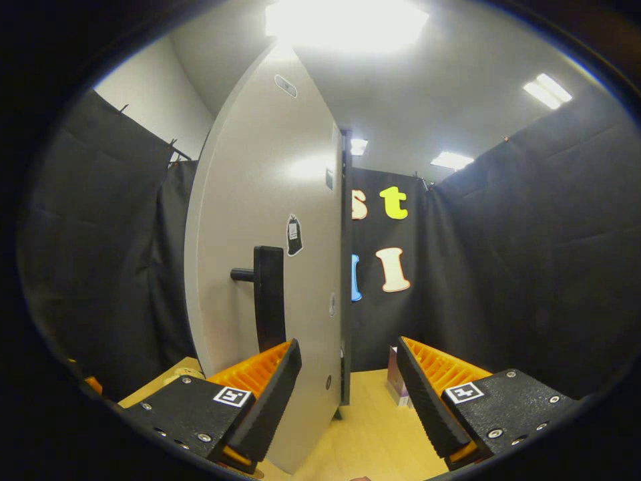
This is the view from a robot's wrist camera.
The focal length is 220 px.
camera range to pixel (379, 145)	2.941 m
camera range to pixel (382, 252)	1.286 m
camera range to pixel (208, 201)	0.119 m
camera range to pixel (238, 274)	0.137 m
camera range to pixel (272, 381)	0.092 m
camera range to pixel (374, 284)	1.205 m
